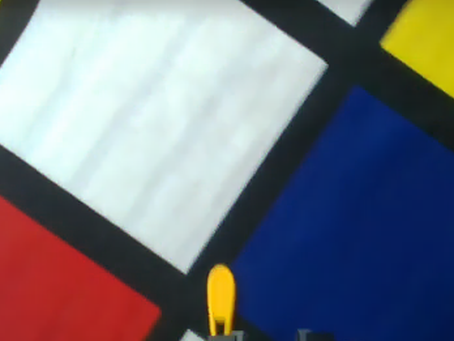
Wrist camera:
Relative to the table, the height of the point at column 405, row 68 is 0.000 meters.
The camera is 0.359 meters above the table.
